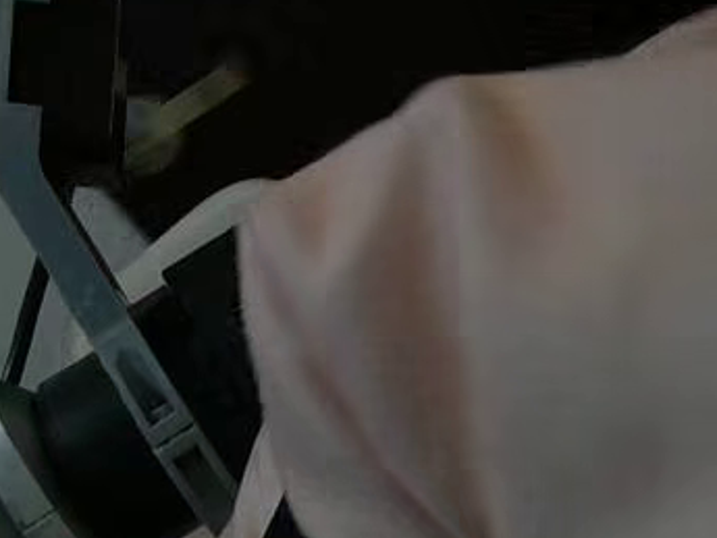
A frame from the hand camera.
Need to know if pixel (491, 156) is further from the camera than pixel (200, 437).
No.
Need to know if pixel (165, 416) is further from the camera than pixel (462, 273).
Yes.
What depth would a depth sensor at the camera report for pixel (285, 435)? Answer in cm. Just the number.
6.8
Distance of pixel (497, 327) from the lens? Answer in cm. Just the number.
6.3
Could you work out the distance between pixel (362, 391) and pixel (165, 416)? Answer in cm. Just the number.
10.2
